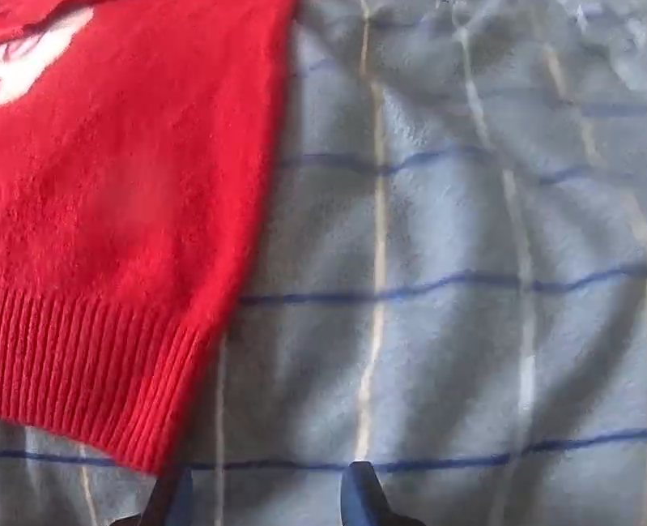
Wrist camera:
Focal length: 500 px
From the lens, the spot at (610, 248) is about 15.1 cm away.
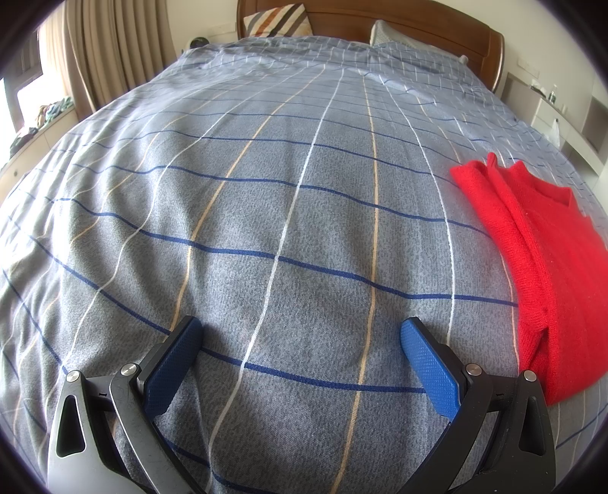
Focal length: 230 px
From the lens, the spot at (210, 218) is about 11.9 cm away.
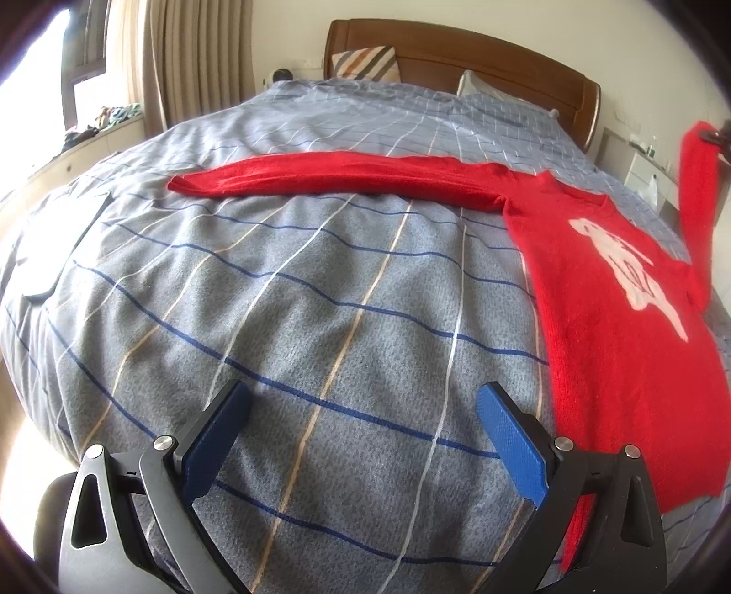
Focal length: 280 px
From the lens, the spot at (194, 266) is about 14.4 cm away.
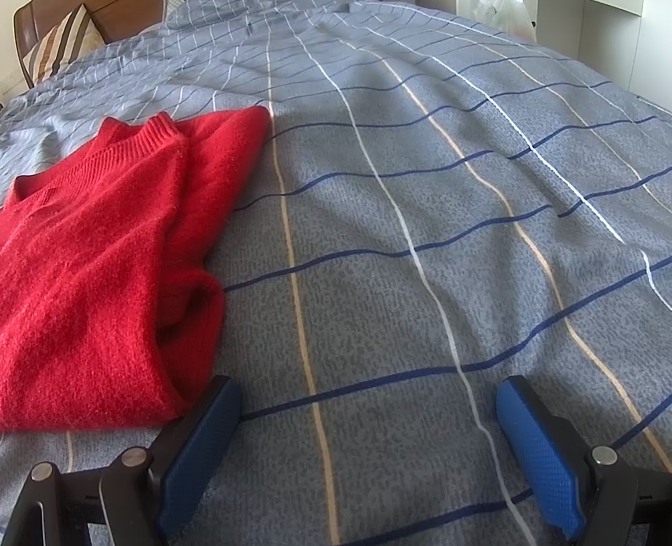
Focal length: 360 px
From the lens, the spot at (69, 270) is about 12.0 cm away.
